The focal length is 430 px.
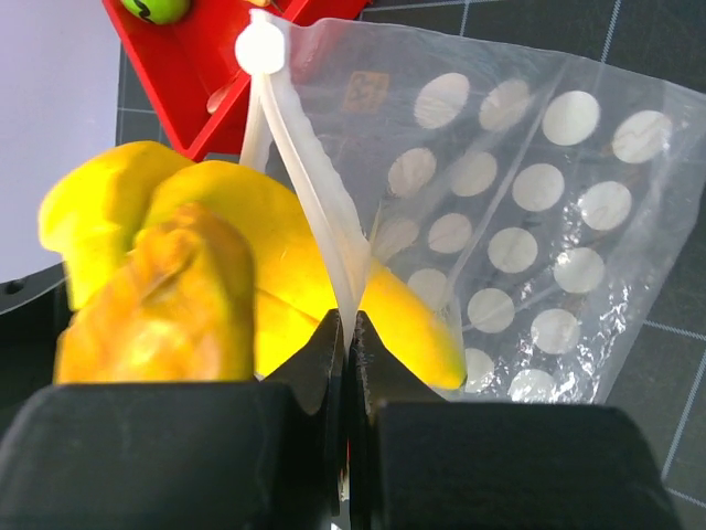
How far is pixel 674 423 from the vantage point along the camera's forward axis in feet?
0.948

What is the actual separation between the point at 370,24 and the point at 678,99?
0.804 ft

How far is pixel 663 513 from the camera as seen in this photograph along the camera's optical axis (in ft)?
0.095

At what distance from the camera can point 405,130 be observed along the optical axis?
1.108 feet

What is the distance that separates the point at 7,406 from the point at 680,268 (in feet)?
1.224

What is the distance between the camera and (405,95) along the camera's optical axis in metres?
0.343

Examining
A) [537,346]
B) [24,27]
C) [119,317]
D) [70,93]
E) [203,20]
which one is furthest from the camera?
[70,93]

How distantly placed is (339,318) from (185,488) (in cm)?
9.8

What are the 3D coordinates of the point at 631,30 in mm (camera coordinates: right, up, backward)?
(185, 156, -286)

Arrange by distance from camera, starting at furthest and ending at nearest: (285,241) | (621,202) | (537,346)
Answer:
(537,346)
(621,202)
(285,241)

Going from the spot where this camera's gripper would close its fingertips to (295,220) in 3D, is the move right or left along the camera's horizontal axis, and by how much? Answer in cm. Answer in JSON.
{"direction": "left", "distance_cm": 1.9}

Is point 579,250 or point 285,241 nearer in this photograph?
point 285,241

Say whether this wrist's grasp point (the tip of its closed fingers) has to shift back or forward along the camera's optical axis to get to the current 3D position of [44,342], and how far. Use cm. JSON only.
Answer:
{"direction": "forward", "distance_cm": 4.0}

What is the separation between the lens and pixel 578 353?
31.6cm

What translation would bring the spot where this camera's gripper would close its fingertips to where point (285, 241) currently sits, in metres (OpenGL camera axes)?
(-0.023, 0.027, -0.012)

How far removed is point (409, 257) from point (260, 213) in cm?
18.6

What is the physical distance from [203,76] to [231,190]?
1.477 ft

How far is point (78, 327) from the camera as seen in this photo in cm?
9.4

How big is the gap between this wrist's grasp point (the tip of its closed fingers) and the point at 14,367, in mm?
145

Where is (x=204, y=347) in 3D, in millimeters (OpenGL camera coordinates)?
(-29, -16, -83)

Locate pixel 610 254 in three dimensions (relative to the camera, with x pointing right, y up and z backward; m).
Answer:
(0.183, 0.007, -0.306)

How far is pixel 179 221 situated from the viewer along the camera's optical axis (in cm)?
9.3

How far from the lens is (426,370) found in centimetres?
18.1

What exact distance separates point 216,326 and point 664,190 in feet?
1.029

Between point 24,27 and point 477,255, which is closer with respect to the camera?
point 477,255

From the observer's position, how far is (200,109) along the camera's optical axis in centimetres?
49.1

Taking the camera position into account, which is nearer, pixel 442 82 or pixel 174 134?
pixel 442 82
